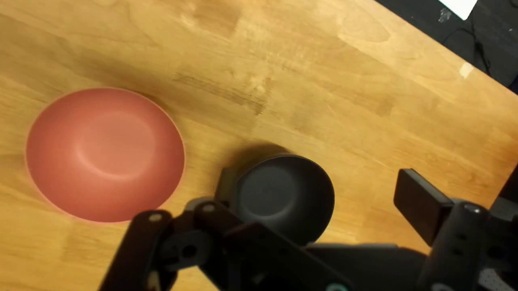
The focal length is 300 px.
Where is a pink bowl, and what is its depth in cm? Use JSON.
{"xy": [107, 153], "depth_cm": 40.3}
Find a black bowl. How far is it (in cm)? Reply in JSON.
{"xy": [279, 190], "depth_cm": 48.7}
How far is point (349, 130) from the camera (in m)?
0.497
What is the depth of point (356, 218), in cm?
55.8
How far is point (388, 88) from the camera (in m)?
0.492
